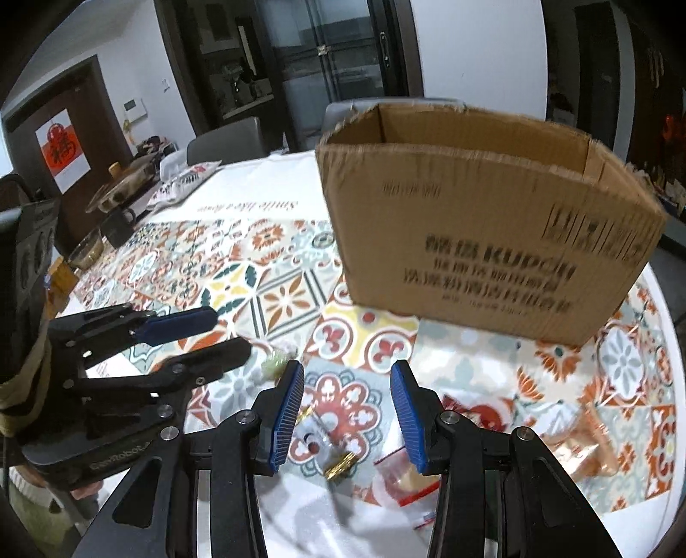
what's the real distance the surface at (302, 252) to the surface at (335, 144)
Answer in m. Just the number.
0.180

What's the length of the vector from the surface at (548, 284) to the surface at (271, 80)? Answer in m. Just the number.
1.707

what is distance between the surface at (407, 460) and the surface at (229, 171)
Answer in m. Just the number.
0.781

